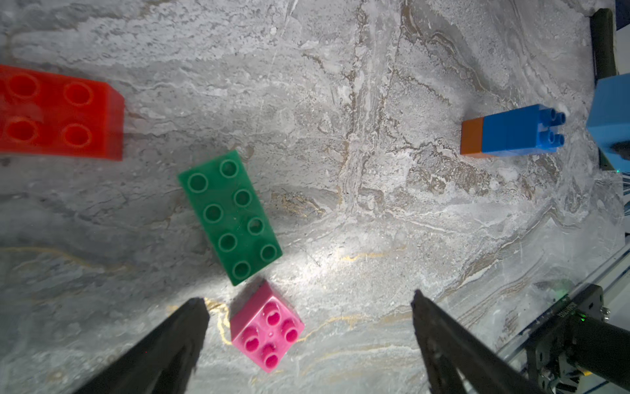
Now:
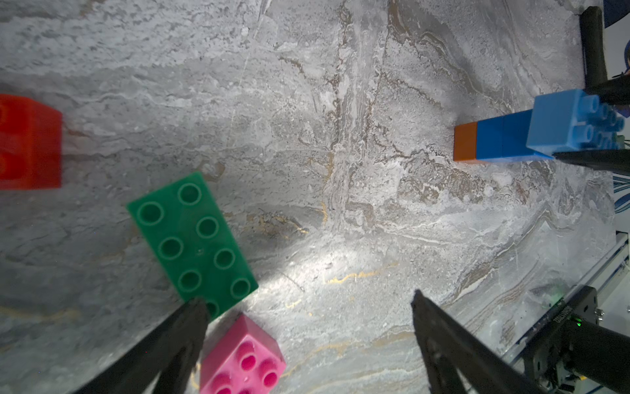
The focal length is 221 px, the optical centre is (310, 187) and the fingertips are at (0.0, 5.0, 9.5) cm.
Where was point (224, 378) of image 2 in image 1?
[252, 331]
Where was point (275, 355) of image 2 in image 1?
[296, 317]
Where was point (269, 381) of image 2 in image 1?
[290, 337]
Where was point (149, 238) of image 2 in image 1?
[196, 204]
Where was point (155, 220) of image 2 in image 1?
[201, 189]
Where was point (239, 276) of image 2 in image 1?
[268, 243]
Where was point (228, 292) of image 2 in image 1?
[258, 255]
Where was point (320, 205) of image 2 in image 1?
[335, 189]
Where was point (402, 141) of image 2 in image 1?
[411, 133]
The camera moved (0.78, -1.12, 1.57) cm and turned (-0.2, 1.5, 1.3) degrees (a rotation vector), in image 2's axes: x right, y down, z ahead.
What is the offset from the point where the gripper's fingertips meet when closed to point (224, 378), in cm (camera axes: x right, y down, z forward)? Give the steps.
In image 1: (252, 331)
Lens distortion: small
Without the rotation = (252, 331) rotated by (0.2, -1.5, -1.3) degrees = (249, 332)
Parallax in y = 332 - 378 = -46 px
Pixels from centre = 332 - 187 = 145 px
Depth = (focal length * move down - pixels from centre * move ahead) / parallax = (221 * (-1.12) - 145 * 1.57) / (-46) = (-247.52 - 227.65) / (-46) = -475.17 / (-46) = 10.3 cm
Right of the camera ≈ -4.0 cm
Down from the camera ≈ 8.4 cm
From the fingertips = (right, down, depth) - fingertips = (-4.0, 8.4, 10.3) - (0.0, 5.0, 9.5) = (-4.0, 3.4, 0.8) cm
Would closing now pinch that exact spot? no
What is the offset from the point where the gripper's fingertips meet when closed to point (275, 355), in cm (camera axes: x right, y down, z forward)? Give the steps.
In image 1: (296, 317)
Lens distortion: small
Without the rotation = (296, 317) rotated by (0.2, -1.5, -1.3) degrees = (293, 317)
Parallax in y = 317 - 355 = -38 px
Pixels from centre = 317 - 187 = 130 px
Depth = (focal length * move down - pixels from centre * move ahead) / parallax = (221 * (-1.12) - 130 * 1.57) / (-38) = (-247.52 - 204.1) / (-38) = -451.62 / (-38) = 11.9 cm
Right of the camera ≈ -1.9 cm
Down from the camera ≈ 8.5 cm
From the fingertips = (right, down, depth) - fingertips = (-1.9, 8.5, 11.9) - (0.0, 5.0, 9.5) = (-1.9, 3.5, 2.4) cm
Would closing now pinch that exact spot? no
